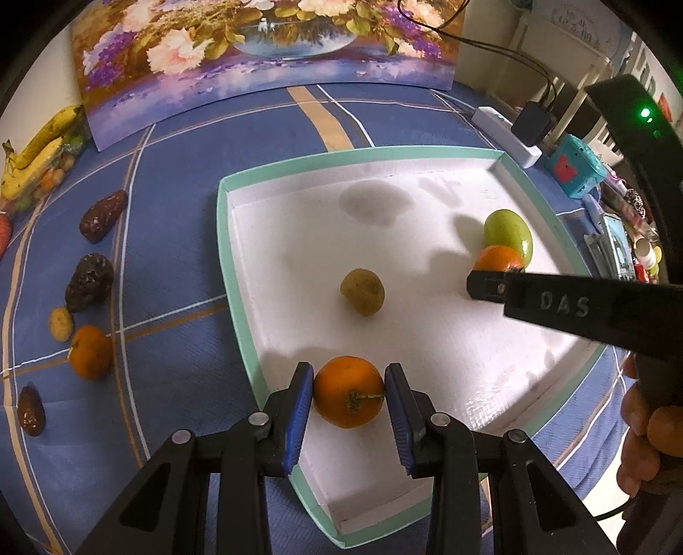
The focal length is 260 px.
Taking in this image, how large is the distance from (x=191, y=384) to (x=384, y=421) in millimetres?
116

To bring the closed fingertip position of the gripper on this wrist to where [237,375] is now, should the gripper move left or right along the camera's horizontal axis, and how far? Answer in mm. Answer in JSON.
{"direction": "left", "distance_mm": 62}

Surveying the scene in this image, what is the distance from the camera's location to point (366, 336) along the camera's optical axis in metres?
0.155

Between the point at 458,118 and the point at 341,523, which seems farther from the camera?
the point at 458,118

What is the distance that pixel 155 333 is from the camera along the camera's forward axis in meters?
0.138

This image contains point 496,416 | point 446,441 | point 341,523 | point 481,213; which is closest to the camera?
point 446,441

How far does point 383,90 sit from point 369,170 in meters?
0.226

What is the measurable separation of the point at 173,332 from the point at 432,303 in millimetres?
171

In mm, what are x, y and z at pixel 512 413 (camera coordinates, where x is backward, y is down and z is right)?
(-146, 81, 119)

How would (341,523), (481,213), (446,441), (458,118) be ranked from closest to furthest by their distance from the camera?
(446,441) → (341,523) → (481,213) → (458,118)

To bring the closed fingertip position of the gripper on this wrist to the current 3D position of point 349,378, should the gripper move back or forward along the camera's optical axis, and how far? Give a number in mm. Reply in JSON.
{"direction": "back", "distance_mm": 21}

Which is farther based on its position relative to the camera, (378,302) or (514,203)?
(514,203)

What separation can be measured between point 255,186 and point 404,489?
224mm

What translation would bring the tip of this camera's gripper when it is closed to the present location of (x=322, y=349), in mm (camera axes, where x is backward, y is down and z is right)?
(-18, -6, -13)

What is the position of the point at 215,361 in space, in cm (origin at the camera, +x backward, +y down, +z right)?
(-13.9, 3.6, -7.7)

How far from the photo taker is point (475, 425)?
0.463ft

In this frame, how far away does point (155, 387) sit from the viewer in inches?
4.95

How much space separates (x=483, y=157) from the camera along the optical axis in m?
0.225

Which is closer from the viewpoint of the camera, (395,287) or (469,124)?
(395,287)

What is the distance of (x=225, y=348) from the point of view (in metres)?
0.143

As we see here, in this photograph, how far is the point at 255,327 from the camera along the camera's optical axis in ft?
0.480

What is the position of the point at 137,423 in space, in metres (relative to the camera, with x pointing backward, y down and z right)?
(-0.114, 0.079, -0.132)

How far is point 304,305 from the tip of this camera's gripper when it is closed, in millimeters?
48

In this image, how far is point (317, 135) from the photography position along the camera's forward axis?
0.712ft

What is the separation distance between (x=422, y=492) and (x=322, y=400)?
8.7 cm

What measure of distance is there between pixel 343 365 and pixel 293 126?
0.780 feet

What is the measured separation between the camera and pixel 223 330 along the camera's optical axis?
14.6 cm
